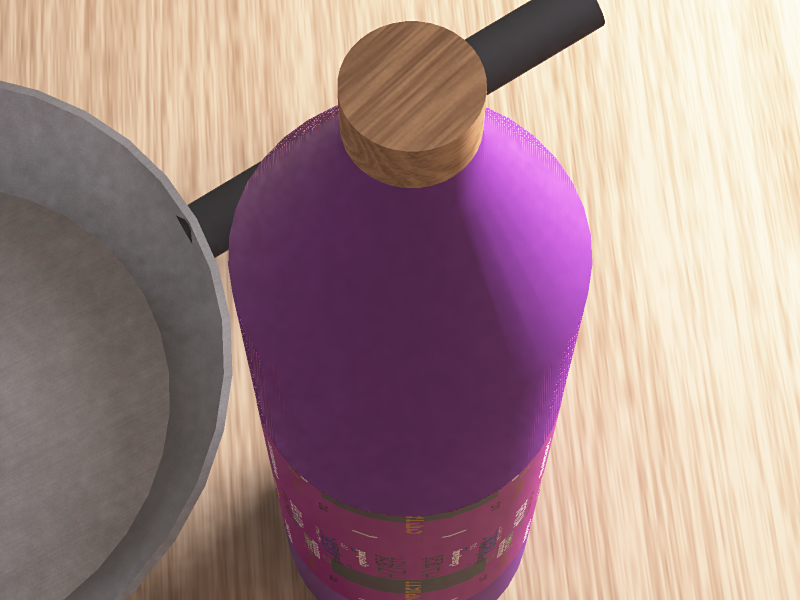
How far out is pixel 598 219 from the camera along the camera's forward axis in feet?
2.235

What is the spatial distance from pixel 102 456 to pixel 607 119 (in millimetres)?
240

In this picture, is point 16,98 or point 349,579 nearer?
point 349,579

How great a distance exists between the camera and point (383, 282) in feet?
1.238

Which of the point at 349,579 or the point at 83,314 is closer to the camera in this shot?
the point at 349,579

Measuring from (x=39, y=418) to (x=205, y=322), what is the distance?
7.5 centimetres

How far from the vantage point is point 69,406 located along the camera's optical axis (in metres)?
0.646

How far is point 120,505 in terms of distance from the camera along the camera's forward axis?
63.1 cm

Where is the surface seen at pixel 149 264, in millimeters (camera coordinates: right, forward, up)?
(-95, 656, 13)

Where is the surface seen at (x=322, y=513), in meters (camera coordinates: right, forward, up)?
(-0.022, 0.498, -0.061)

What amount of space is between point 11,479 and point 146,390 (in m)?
0.059

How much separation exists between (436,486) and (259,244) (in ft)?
0.289

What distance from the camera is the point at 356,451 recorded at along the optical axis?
0.429 m

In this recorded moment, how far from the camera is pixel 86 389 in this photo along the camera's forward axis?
0.649 m

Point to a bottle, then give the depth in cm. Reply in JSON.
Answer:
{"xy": [409, 323], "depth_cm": 38.4}

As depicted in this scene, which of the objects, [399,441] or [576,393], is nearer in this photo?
[399,441]

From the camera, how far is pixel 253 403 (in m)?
0.651

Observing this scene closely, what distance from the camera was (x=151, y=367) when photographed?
653 millimetres
